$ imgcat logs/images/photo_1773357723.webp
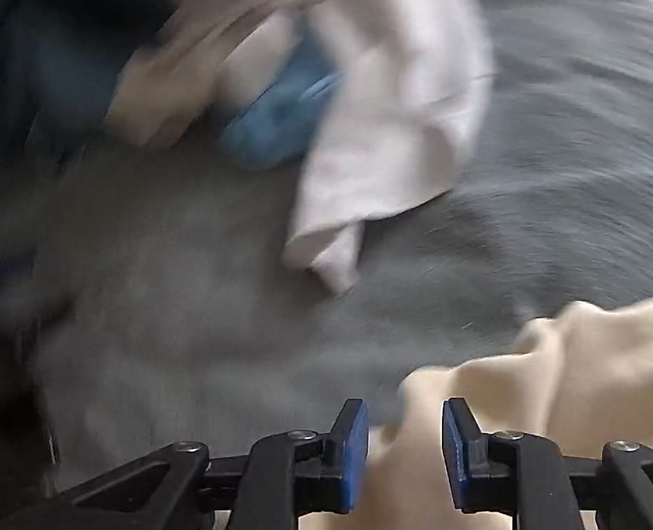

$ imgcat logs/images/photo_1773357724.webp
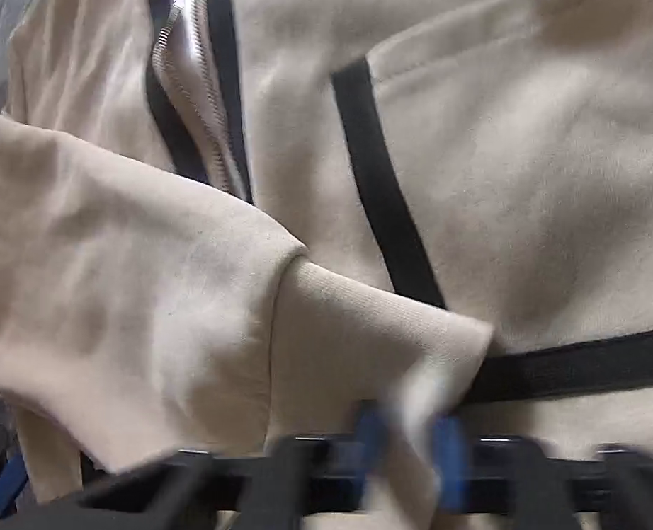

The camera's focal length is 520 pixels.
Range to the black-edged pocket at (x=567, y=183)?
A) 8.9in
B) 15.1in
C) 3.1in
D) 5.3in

D) 5.3in

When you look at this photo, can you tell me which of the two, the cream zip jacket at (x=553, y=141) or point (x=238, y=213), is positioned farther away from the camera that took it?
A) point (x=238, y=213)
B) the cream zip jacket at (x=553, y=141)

A) point (x=238, y=213)

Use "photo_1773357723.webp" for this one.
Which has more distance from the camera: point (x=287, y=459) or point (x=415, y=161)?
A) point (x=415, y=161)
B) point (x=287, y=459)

A) point (x=415, y=161)

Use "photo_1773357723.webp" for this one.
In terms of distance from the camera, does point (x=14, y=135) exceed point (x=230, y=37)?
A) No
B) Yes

B) Yes

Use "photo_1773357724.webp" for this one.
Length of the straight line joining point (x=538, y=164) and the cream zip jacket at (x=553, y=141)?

0.3in.

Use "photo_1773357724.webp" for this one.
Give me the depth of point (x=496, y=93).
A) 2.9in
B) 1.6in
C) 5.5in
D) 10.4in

C) 5.5in

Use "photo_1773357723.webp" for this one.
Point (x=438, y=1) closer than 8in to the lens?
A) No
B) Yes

A) No

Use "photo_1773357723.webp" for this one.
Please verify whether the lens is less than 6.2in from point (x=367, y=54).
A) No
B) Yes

A) No

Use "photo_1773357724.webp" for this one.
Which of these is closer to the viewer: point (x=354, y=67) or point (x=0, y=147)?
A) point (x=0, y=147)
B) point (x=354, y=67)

B) point (x=354, y=67)

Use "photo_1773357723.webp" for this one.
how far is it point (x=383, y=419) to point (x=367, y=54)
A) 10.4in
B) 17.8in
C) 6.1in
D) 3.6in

A) 10.4in

